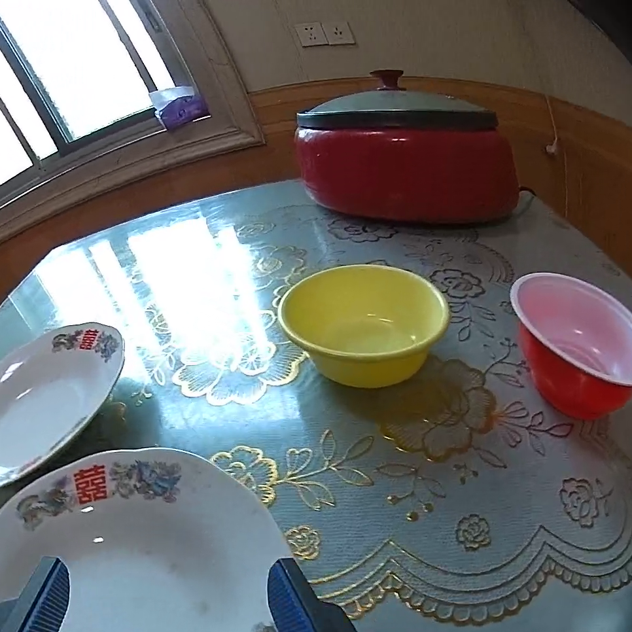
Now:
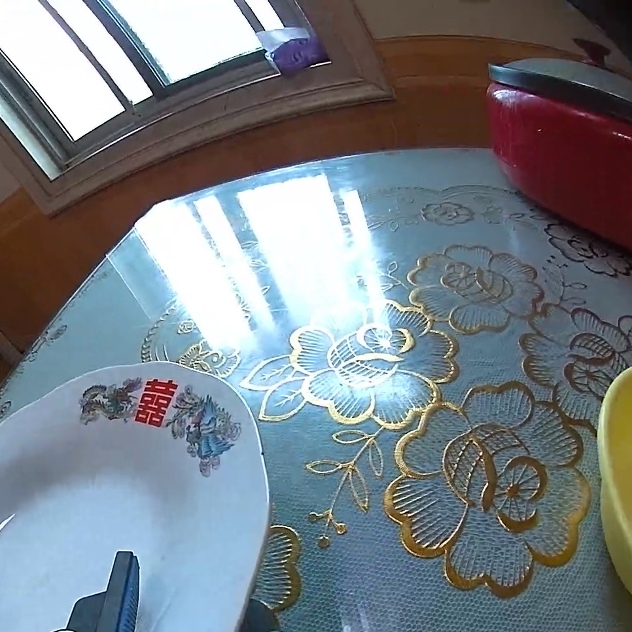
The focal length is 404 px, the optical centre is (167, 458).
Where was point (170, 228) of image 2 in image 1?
[65, 269]
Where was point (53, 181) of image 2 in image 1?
out of view
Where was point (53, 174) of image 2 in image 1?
out of view
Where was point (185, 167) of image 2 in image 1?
[81, 217]
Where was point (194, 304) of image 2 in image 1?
[74, 313]
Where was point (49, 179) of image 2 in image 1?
out of view
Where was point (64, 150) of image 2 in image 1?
out of view
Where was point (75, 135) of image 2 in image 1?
out of view
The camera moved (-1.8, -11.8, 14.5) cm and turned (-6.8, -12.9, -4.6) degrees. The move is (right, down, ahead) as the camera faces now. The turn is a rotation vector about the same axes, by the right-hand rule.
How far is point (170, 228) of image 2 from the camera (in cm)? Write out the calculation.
Match in image 1: (65, 269)
Lens distortion: too large to triangulate
Depth by eye ≈ 50.9 cm
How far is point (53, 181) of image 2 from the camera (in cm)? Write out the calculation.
Match in image 1: out of view, so can't triangulate
Depth by eye ≈ 128.5 cm
